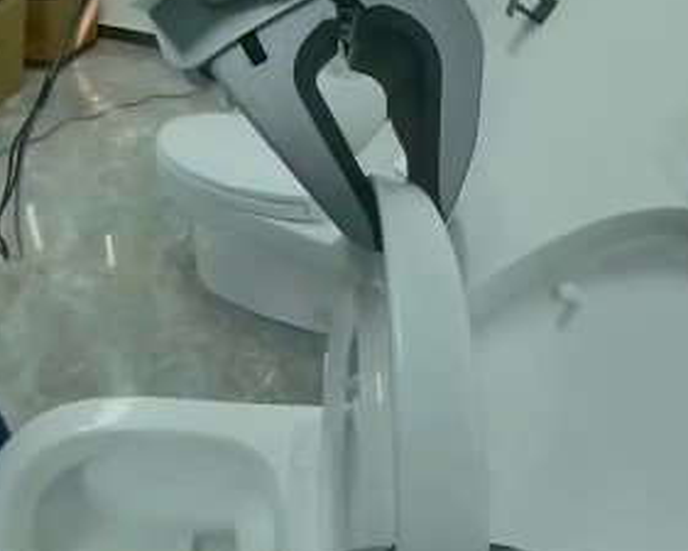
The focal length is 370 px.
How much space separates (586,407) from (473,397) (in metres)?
0.213

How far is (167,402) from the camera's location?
18.52 inches

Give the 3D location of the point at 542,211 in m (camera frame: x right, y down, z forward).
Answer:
(0.395, -0.146, 0.692)

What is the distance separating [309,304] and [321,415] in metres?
0.575

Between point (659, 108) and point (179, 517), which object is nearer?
point (659, 108)

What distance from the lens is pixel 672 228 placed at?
0.664 ft

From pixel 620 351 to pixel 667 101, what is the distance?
51.5 centimetres

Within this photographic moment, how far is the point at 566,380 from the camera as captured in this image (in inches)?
9.94

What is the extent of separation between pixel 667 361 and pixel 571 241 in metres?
0.123

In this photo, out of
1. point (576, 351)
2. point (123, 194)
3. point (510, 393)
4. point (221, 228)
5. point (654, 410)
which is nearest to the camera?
point (654, 410)

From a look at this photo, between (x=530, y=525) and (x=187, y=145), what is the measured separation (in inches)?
37.36

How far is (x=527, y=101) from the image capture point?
915 mm

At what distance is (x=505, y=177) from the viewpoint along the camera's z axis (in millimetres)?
897

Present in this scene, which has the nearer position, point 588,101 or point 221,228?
point 588,101

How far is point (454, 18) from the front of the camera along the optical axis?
0.138m

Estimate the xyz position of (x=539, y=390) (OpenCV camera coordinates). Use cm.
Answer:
(16.5, 9.6, 27.2)

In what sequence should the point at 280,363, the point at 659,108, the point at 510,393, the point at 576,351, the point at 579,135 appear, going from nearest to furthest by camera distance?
the point at 576,351 → the point at 510,393 → the point at 659,108 → the point at 579,135 → the point at 280,363

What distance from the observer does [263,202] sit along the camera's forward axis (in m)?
0.825

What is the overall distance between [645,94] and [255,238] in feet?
2.778

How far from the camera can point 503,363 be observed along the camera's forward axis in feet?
1.046

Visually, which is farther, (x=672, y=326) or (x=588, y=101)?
(x=588, y=101)

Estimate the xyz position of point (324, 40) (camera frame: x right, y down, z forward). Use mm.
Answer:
(-12, -95, 147)

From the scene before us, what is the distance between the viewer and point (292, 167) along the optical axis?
156 mm
